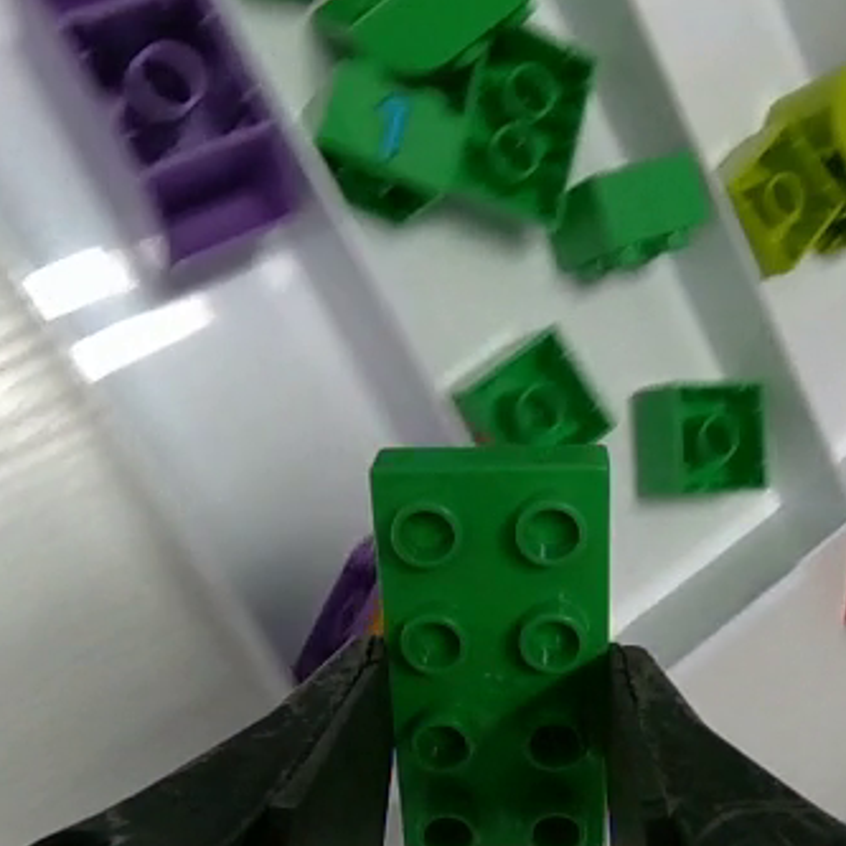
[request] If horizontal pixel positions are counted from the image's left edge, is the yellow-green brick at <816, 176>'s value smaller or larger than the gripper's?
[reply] larger
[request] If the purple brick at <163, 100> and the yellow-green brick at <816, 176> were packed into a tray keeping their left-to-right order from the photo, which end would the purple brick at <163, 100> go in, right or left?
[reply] left
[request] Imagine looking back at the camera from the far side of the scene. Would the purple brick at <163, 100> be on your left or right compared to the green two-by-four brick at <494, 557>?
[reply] right
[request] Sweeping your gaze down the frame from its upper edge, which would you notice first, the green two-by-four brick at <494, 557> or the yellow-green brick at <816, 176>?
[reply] the yellow-green brick
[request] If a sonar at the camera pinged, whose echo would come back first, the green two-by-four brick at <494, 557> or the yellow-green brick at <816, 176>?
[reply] the green two-by-four brick
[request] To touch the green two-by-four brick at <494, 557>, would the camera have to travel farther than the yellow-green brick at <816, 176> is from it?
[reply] no
